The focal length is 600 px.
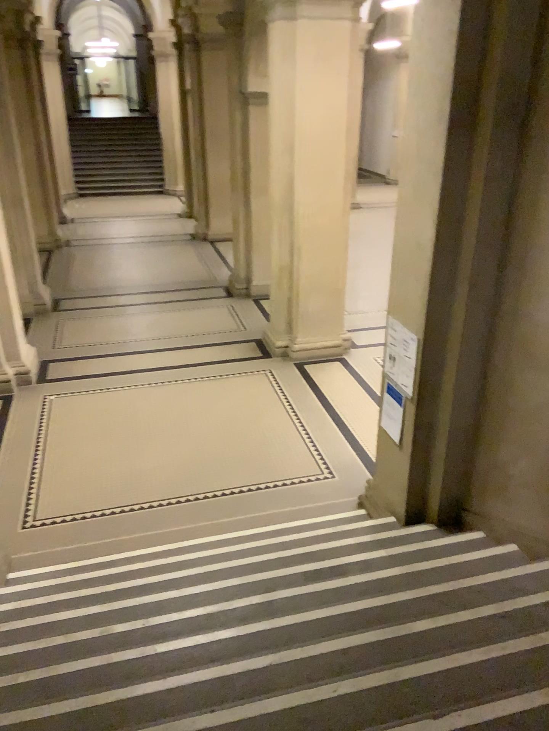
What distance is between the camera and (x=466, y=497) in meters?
4.09

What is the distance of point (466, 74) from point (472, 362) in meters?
1.65

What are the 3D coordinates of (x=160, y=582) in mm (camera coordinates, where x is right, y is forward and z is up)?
(-693, 3693, -1379)

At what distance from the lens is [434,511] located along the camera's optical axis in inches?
165

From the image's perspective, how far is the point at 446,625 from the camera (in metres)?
2.66

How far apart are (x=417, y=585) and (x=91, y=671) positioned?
5.40 feet

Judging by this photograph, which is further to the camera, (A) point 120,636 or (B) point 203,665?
(A) point 120,636

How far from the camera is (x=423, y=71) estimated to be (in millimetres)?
3418

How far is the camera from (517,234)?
3312 mm

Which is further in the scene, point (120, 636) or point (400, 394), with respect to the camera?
point (400, 394)

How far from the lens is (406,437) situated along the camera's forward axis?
4.18 meters

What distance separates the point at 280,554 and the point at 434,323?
1.81 metres

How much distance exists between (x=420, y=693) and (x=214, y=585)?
1.62 m

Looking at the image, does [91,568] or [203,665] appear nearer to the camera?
[203,665]

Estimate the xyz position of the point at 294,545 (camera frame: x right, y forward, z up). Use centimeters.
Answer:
(15, 414, -129)

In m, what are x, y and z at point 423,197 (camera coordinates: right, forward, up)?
(0.91, 3.65, 0.97)

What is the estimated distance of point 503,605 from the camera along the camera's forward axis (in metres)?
2.81

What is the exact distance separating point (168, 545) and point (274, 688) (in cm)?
237

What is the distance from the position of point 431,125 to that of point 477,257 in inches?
31.6

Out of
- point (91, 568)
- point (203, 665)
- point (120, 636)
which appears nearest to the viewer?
point (203, 665)

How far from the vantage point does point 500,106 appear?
316 cm

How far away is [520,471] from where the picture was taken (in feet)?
11.3

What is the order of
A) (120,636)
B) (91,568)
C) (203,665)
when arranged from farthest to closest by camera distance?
(91,568) > (120,636) > (203,665)
